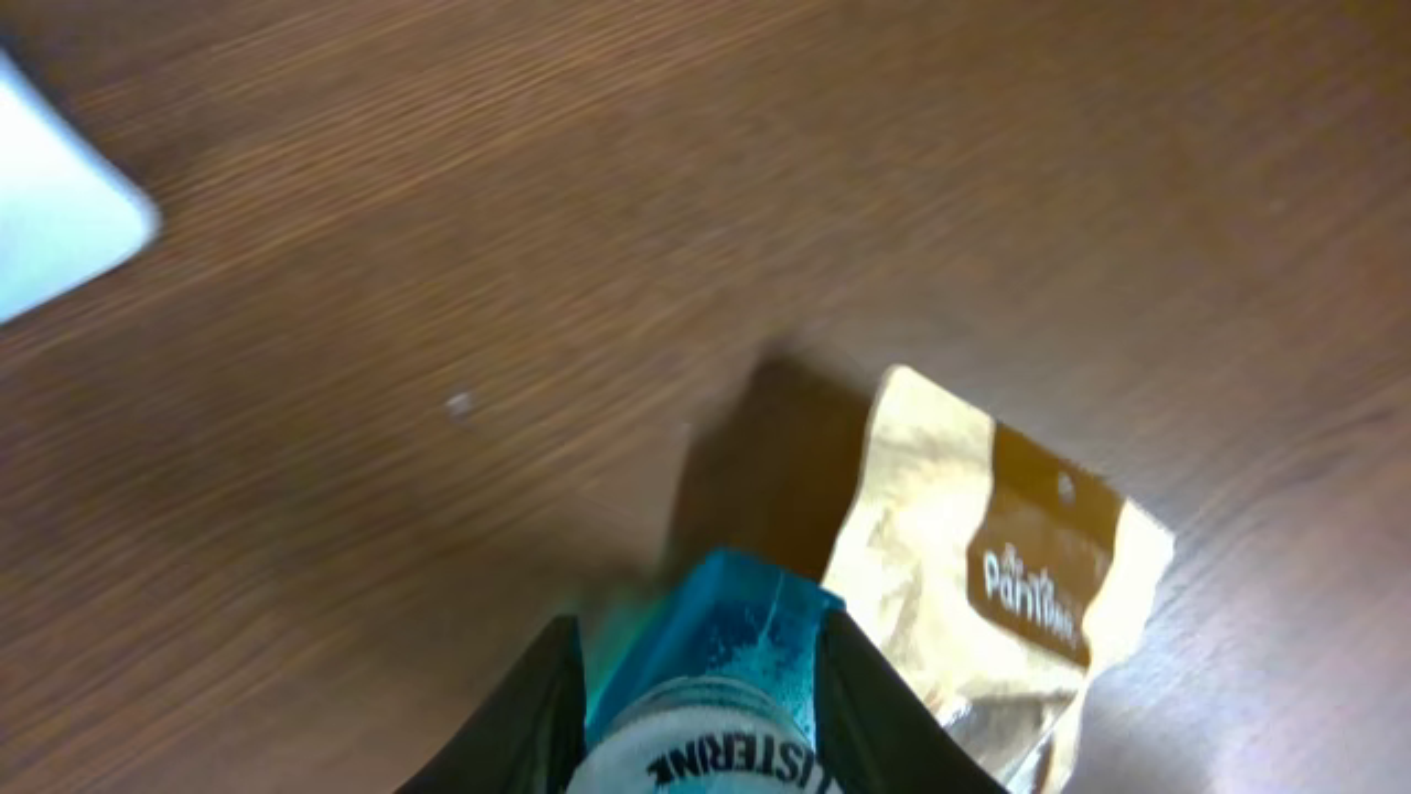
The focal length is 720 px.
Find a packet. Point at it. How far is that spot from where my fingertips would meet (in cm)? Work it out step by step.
Where the fingertips would meet: at (700, 652), depth ≈ 9.5 cm
Packet: at (997, 563), depth ≈ 24.3 cm
Ahead = object depth - fingertip depth = 24.3 - 9.5 = 14.8 cm
Right of the fingertips ≈ 10.0 cm
Down from the fingertips ≈ 2.2 cm
Total distance = √(ahead² + right² + down²) = √(14.8² + 10.0² + 2.2²) = 18.0 cm
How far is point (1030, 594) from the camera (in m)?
0.24
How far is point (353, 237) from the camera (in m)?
0.21
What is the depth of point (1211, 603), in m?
0.30
